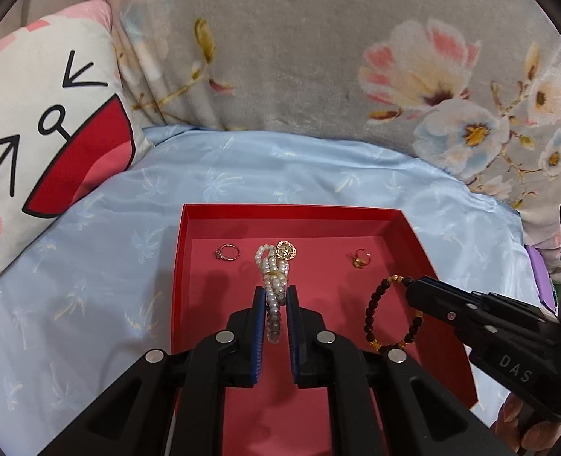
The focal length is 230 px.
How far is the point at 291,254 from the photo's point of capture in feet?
0.486

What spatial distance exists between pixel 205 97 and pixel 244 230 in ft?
0.767

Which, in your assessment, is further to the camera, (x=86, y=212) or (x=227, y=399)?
(x=86, y=212)

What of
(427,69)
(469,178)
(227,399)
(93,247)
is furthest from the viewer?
(469,178)

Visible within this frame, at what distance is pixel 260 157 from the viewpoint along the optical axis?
0.314 metres

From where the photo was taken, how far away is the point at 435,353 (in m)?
0.177

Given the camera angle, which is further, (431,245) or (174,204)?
(431,245)

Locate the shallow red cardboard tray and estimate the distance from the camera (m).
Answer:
(418, 247), 0.224 m

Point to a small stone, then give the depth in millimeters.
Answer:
(227, 251), 227 millimeters

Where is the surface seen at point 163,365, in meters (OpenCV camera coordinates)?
(-0.038, 0.045, 0.059)

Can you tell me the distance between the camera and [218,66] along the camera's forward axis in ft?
0.862

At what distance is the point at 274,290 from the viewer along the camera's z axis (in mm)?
124

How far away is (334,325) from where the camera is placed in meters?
0.197

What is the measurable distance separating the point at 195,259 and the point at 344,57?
31.4 cm

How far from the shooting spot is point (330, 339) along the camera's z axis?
0.245ft

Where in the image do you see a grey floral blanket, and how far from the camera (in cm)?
[312,70], 26.8 cm

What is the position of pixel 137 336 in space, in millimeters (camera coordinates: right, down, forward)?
(-120, 91, 152)

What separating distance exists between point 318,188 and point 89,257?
11.33 inches

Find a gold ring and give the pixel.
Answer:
[360,256]

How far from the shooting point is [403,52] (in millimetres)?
215

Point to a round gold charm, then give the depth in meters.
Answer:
(286, 250), 0.149 meters

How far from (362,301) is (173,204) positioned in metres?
0.230
